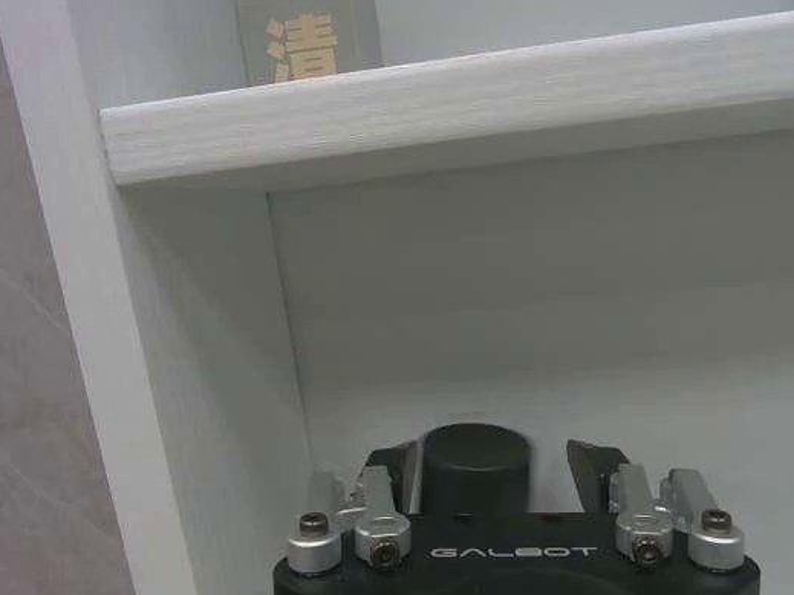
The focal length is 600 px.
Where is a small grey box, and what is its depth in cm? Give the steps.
Position in the image: (305, 8)
Opposite edges: (239, 26), (373, 5)
Apparent span = √((373 − 239)² + (26 − 5)²) = 136 px
True span ≈ 4.0 cm
Distance = focal length × true span ÷ apparent span = 600 × 4.0 ÷ 136 = 17.6 cm
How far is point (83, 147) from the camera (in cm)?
13.6
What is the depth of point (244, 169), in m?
0.14
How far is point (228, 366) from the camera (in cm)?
18.4
